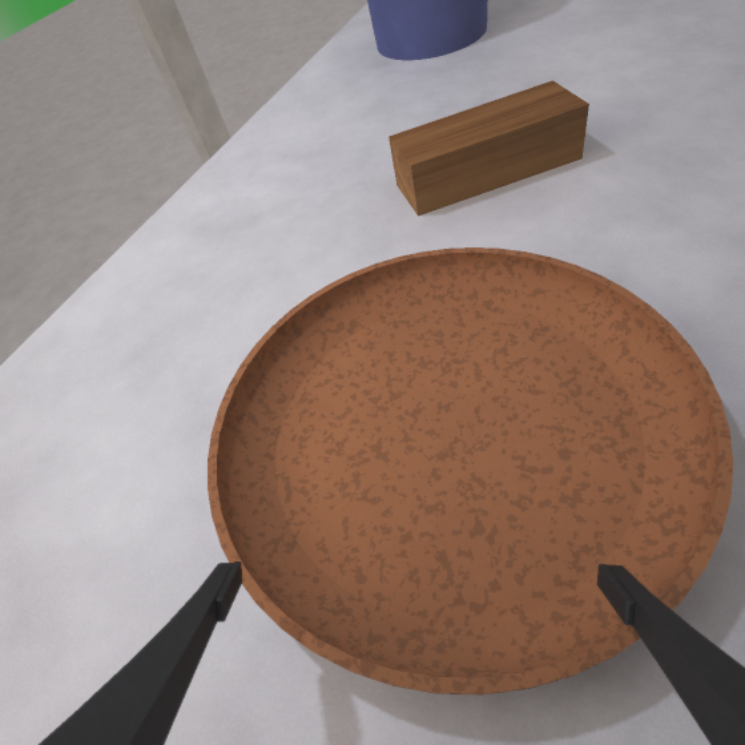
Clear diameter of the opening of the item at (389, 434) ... 170 millimeters
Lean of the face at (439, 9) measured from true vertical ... 3°
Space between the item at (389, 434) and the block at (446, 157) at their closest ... 60 millimeters
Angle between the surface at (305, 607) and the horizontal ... 38°
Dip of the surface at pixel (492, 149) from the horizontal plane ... 90°
